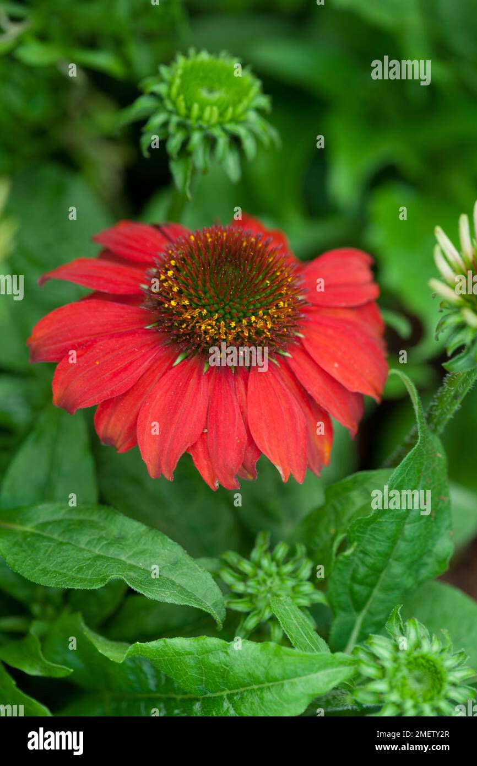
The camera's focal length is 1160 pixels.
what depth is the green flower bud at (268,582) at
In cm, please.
28 centimeters.

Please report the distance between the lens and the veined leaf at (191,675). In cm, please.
26 centimeters.

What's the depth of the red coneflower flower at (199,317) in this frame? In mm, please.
268 millimeters.

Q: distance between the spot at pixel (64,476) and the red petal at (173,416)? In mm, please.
53 millimeters.

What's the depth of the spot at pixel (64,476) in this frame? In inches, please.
12 inches.

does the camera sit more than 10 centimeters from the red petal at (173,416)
Yep.

